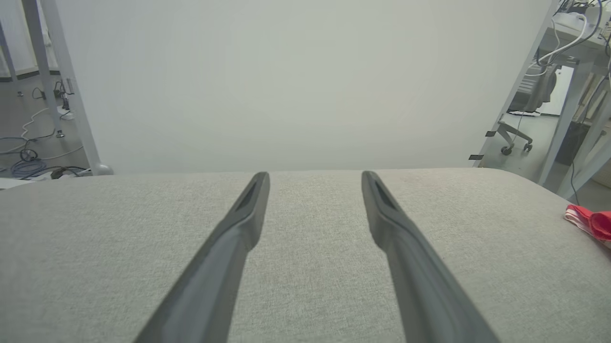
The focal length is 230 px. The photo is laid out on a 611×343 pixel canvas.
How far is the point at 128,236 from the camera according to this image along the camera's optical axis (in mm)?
253

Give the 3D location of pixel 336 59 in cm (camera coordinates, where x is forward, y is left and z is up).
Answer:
(56.8, -7.5, 25.4)

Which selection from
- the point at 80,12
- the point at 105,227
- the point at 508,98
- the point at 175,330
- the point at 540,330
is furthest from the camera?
the point at 508,98

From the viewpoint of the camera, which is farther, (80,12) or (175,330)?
(80,12)

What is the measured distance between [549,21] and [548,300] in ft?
2.653

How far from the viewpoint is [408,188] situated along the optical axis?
0.415 m

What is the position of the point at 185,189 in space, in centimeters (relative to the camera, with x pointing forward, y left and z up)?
(34.6, 17.9, -3.9)

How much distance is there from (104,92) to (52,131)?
1.231m

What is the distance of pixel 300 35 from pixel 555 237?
23.53 inches

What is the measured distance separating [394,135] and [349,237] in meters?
0.511

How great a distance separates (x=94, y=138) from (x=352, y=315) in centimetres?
68.5

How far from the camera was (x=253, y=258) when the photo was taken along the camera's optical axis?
0.245 m

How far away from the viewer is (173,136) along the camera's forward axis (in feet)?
1.919

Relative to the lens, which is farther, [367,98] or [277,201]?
[367,98]

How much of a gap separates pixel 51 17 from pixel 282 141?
54.1cm

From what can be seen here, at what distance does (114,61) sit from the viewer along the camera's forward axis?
0.479 meters

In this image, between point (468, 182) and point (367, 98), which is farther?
point (367, 98)

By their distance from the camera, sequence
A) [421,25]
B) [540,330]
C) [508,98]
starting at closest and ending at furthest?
[540,330] → [421,25] → [508,98]

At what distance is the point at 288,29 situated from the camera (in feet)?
1.689

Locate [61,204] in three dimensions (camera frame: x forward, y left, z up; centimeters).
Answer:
(29.1, 32.1, -5.5)

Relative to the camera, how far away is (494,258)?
11.20 inches

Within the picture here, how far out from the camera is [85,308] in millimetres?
184

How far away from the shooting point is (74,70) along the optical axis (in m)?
0.472
